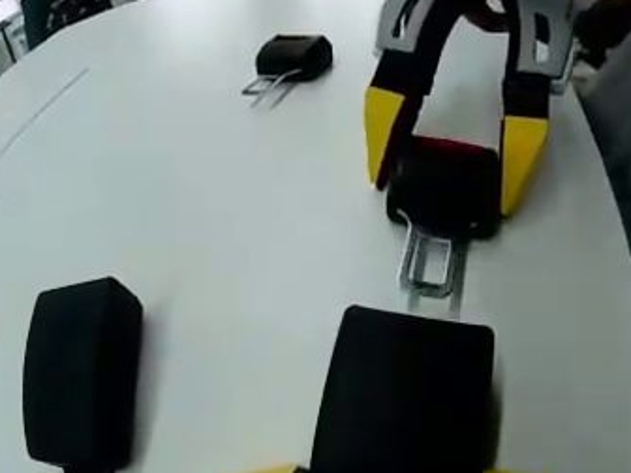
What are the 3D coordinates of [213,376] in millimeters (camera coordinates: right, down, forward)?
(-42, 54, 147)

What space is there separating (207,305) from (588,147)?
24.5cm

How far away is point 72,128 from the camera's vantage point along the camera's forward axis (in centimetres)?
32.2

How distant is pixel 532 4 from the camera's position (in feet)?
0.485

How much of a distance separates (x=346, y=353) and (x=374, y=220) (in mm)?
86

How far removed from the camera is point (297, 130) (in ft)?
0.810

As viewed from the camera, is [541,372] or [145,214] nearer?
[541,372]

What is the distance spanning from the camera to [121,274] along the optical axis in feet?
0.622

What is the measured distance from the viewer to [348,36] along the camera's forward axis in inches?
13.79

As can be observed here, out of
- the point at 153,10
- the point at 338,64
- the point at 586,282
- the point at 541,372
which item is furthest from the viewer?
the point at 153,10

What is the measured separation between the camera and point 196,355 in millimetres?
154

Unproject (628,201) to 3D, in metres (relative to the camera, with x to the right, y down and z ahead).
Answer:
(0.185, -0.027, 0.185)

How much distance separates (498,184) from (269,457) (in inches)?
5.86

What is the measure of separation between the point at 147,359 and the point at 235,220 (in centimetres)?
8.1

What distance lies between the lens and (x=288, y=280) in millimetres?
172

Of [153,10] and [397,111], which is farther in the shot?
[153,10]

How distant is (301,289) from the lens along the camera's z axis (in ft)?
0.550

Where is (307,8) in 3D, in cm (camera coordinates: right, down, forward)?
(-2.1, -28.4, 43.7)

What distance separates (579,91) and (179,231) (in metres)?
0.320

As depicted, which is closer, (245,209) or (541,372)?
(541,372)

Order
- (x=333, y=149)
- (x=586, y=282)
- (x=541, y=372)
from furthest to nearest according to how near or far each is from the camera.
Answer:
1. (x=333, y=149)
2. (x=586, y=282)
3. (x=541, y=372)

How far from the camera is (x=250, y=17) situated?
0.437 metres
